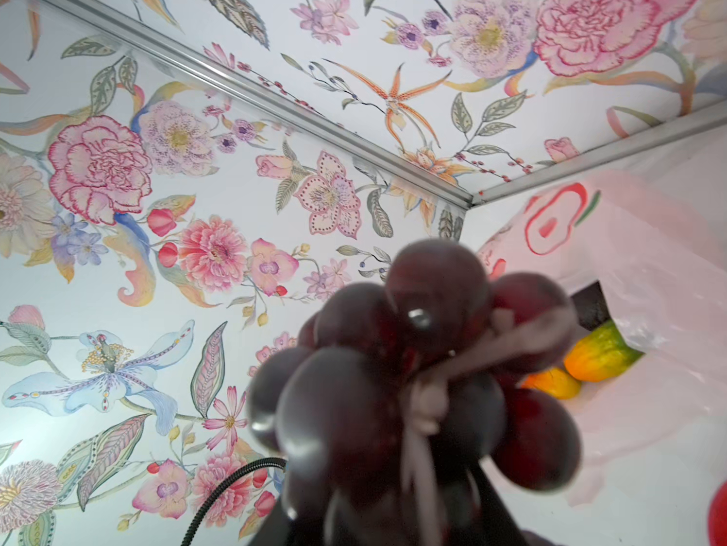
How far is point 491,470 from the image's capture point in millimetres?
406

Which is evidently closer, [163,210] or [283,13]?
[283,13]

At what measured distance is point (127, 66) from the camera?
1.941 feet

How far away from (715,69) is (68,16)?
925 mm

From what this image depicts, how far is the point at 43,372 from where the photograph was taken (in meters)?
0.56

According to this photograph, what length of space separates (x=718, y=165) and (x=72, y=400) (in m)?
0.93

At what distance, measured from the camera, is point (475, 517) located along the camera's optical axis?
0.06 meters

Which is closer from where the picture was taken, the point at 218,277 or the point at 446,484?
the point at 446,484

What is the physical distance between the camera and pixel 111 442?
583 millimetres

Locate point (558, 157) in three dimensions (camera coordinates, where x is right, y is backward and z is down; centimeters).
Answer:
(33.7, -53.4, -18.6)

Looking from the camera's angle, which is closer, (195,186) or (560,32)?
(560,32)

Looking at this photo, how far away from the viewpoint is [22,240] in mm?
549

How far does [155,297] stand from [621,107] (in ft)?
2.54

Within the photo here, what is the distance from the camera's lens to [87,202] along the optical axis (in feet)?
1.88

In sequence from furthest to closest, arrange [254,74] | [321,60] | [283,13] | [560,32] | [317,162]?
[317,162] → [254,74] → [321,60] → [283,13] → [560,32]

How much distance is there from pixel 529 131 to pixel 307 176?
426mm

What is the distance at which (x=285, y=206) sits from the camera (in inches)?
26.46

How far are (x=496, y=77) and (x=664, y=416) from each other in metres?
0.42

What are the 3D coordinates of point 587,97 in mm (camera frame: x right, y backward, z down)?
(298, -407, -219)

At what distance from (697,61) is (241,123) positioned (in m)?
0.68

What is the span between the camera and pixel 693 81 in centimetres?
33.7

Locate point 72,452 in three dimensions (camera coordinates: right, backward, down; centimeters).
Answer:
(-46.8, -56.7, 27.1)

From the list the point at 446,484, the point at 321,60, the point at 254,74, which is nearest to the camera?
the point at 446,484
